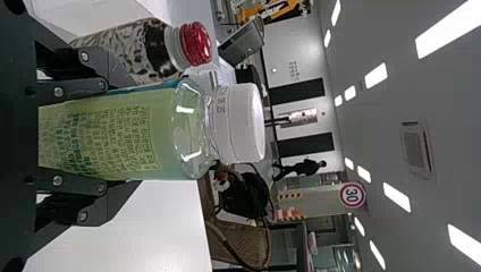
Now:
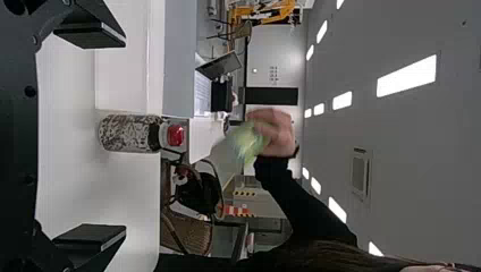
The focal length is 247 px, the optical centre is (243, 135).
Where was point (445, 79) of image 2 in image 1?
out of view
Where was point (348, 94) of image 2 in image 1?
[382, 66]
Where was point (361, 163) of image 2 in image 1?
[415, 137]
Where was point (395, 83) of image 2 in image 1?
[441, 34]
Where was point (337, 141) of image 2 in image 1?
[379, 120]
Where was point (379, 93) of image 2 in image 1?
[421, 53]
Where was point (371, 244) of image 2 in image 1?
[451, 227]
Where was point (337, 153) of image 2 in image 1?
[382, 133]
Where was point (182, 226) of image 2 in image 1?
[233, 234]
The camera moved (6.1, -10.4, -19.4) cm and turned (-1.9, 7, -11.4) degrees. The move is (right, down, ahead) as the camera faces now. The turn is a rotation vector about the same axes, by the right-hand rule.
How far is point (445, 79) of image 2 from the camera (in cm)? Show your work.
Same point in image 1: out of view, so can't triangulate
Estimated depth ≈ 225.7 cm
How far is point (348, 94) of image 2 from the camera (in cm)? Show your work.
Same point in image 1: (382, 66)
Lens distortion: small
With the camera's turn undone = (382, 66) rotated by (1.9, -7, 11.4) degrees = (357, 86)
Disparity in x = 357 - 348 = 9 px, too small to triangulate
Estimated depth ≈ 445.6 cm
